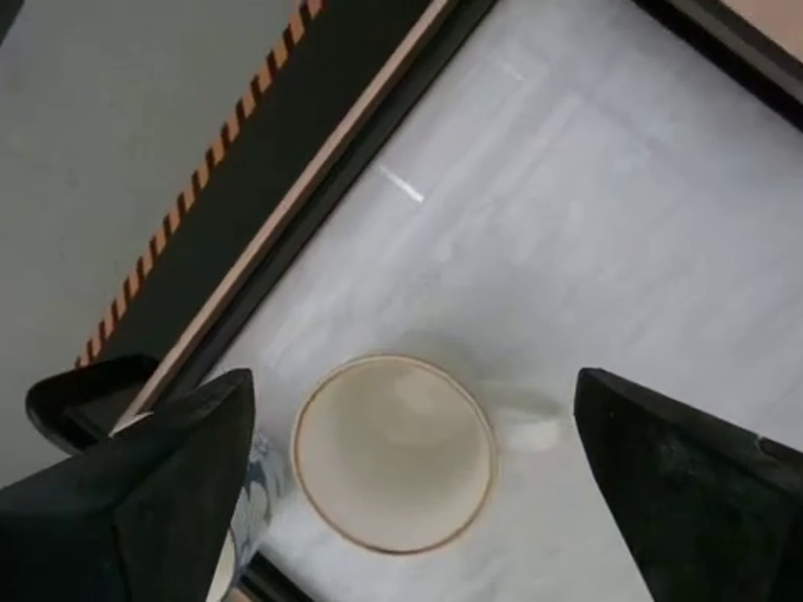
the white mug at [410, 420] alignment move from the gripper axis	0.014 m to the right and 0.138 m down
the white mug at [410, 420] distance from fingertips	0.256 m
